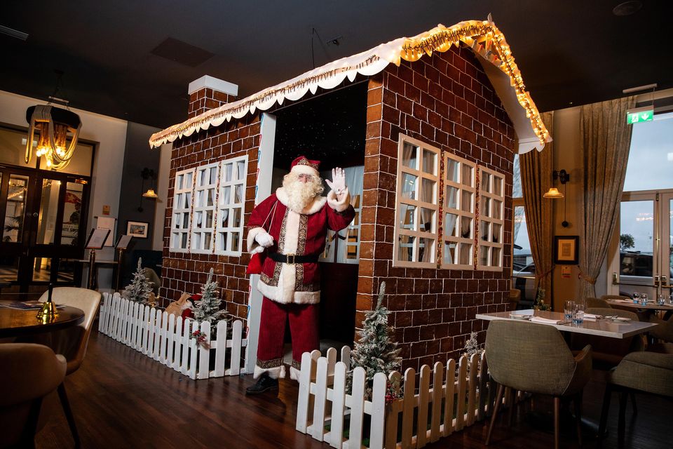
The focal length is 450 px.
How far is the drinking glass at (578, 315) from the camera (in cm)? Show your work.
Edges: (579, 303), (577, 325)
Real size ≈ 16.5 cm
Size in the image = √((579 - 577)² + (325 - 303)²) = 22 px
Distance = focal length × real size / size in the image = 450 × 16.5 / 22 = 337.5 cm
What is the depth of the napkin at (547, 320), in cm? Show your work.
Edges: (529, 318), (566, 323)
Real size ≈ 28.1 cm
Size in the image = √((566 - 529)² + (323 - 318)²) = 37 px
Distance = focal length × real size / size in the image = 450 × 28.1 / 37 = 341.8 cm
